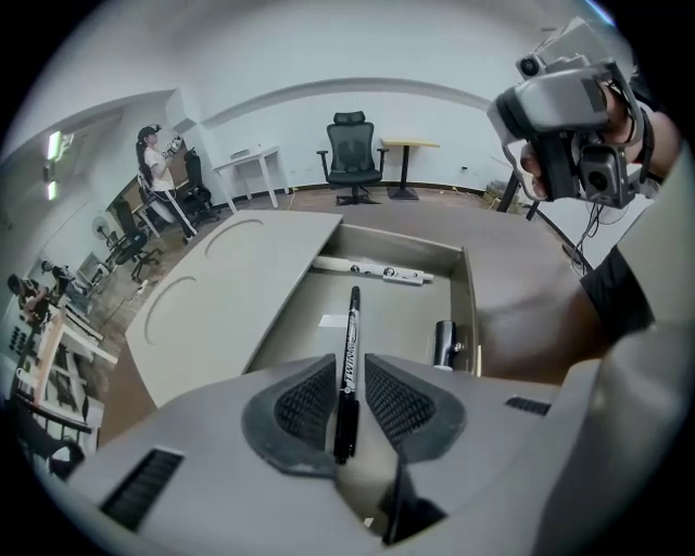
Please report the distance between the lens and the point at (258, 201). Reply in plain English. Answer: From the lens, the point at (258, 201) is about 7.4 ft away.
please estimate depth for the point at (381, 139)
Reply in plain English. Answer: The estimated depth of the point at (381, 139) from the camera is 5.3 ft.
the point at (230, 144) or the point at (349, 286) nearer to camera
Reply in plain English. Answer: Of the point at (230, 144) and the point at (349, 286), nearest the camera position is the point at (349, 286).
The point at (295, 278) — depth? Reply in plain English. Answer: Along the camera's viewing axis, the point at (295, 278) is 0.4 ft out.
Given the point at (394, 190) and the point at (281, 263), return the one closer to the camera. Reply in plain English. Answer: Comparing the point at (394, 190) with the point at (281, 263), the nearer to the camera is the point at (281, 263).
